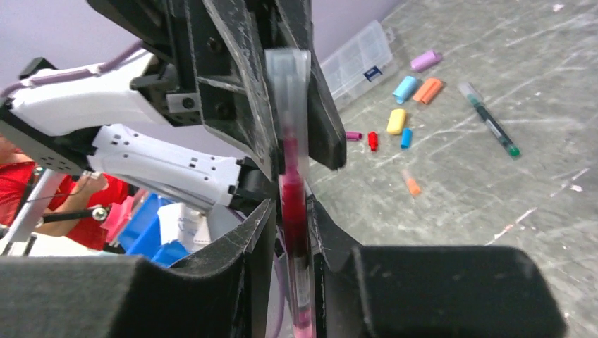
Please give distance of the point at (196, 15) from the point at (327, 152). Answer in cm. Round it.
9 centimeters

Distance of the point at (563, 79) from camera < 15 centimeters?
No

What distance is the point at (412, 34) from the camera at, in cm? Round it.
58 centimeters

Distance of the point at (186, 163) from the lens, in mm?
437 millimeters

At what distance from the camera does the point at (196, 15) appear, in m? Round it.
0.13 meters

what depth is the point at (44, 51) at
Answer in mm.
574 millimeters

